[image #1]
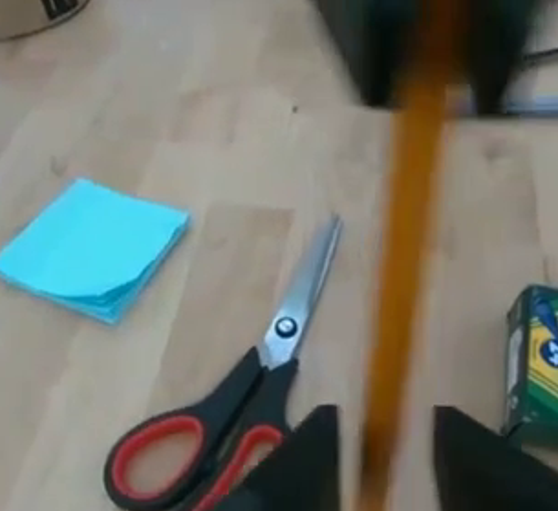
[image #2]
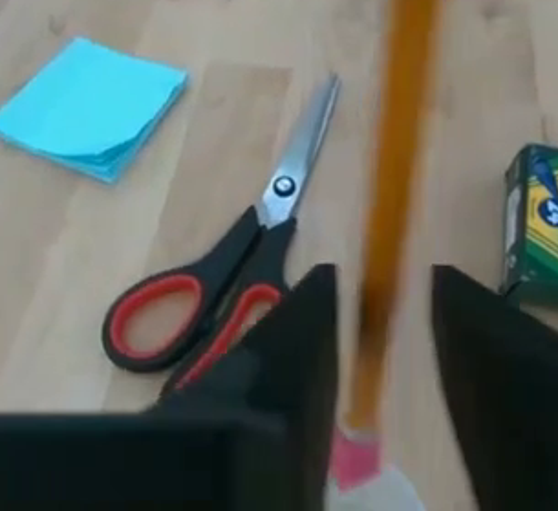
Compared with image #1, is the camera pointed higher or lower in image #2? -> lower
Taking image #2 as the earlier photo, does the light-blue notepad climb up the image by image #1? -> no
